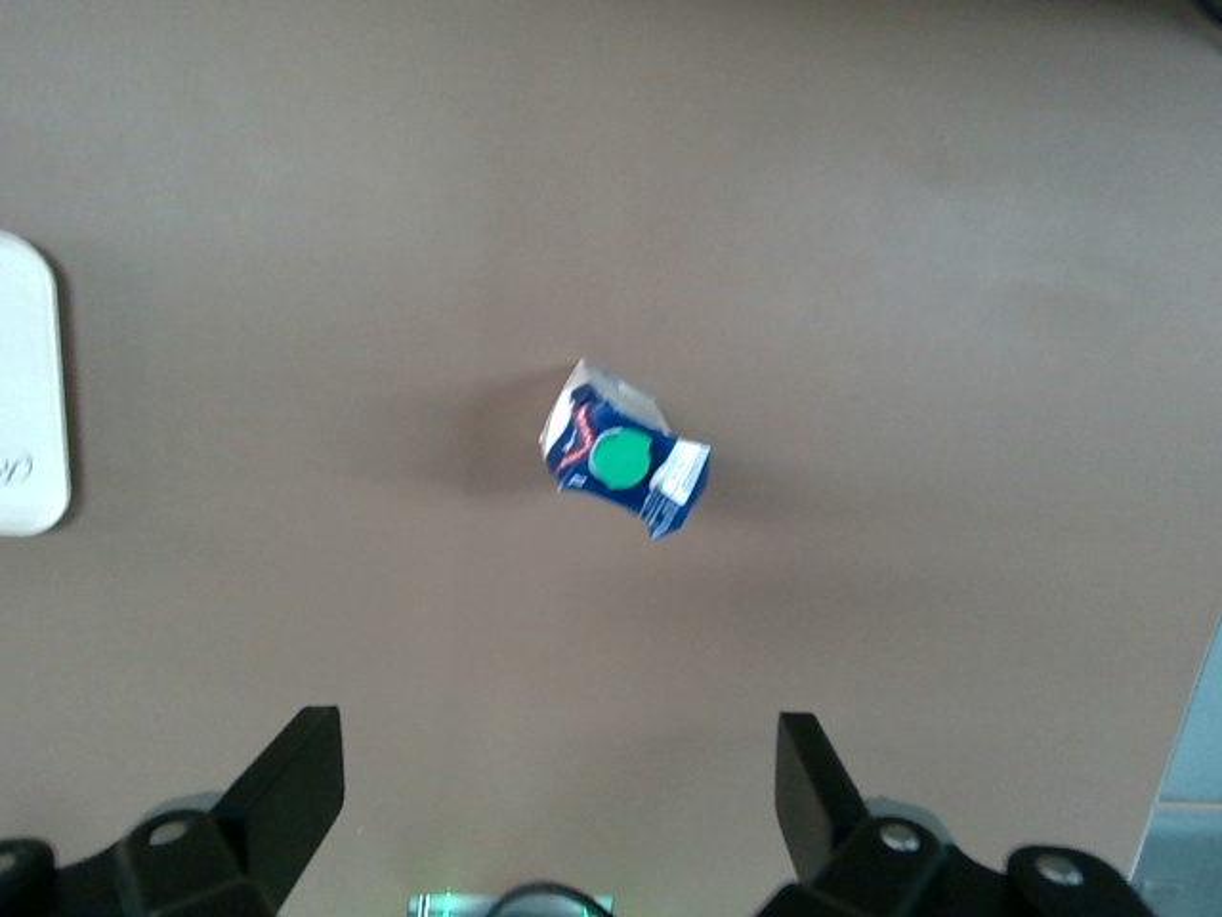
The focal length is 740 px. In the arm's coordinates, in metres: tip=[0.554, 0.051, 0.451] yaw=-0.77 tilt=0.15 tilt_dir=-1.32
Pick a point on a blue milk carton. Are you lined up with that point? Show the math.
Blue milk carton: at (621, 461)
Spot straight below the gripper: (526, 430)
Gap right in the picture: about 0.050 m
Gap up in the picture: about 0.008 m (as if seen from straight overhead; perspective puts the point's pixel below the landing spot)
Picture right, in the arm's axes = (cos(yaw), sin(yaw)) = (cos(-0.77), sin(-0.77)) = (0.718, -0.696)
Picture up, in the arm's axes = (-sin(yaw), cos(yaw)) = (0.696, 0.718)
Move = gap right * picture right + gap up * picture up = 0.050 * (0.718, -0.696) + 0.008 * (0.696, 0.718) = (0.041, -0.029) m
Goal = tip + move = (0.554, 0.051) + (0.041, -0.029) = (0.595, 0.022) m
Length of the move = sqrt(0.041^2 + (-0.029)^2) = 0.050 m
Lined up (within 0.02 m)? 0.050 >= 0.02, so no
